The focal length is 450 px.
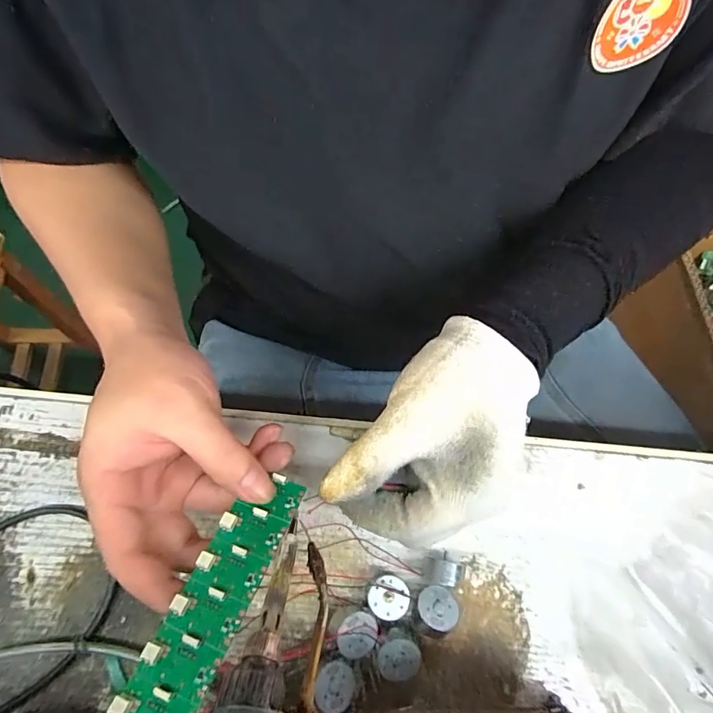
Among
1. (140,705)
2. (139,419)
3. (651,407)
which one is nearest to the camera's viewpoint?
(140,705)

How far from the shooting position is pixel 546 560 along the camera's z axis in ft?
0.858

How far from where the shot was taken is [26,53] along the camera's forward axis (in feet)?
0.811

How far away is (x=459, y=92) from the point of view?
235 mm

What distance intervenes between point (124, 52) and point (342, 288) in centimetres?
19.3

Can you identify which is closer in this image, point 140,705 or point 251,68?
point 140,705

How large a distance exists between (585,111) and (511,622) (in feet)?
0.927

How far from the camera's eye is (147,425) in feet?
0.678

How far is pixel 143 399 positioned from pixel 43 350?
3.070 feet

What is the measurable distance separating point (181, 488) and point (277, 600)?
0.316 ft

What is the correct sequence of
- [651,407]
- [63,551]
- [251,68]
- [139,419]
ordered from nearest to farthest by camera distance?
[139,419], [251,68], [63,551], [651,407]

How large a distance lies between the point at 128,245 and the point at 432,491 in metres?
0.244

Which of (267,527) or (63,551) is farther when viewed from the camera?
(63,551)

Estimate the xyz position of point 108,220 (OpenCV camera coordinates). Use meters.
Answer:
(-0.158, -0.085, 0.297)

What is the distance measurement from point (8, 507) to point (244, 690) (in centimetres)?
22.3

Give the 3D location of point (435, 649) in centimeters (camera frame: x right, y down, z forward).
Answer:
(4.4, 16.6, 23.9)

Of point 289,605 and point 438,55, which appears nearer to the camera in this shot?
point 438,55

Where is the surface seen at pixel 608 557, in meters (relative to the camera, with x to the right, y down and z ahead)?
(0.154, 0.124, 0.263)

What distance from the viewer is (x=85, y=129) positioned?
1.005 ft

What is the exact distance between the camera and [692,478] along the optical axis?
11.19 inches

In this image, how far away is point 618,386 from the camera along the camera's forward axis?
478 millimetres

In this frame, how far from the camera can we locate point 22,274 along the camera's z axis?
77.5 cm

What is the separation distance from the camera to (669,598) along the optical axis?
249mm
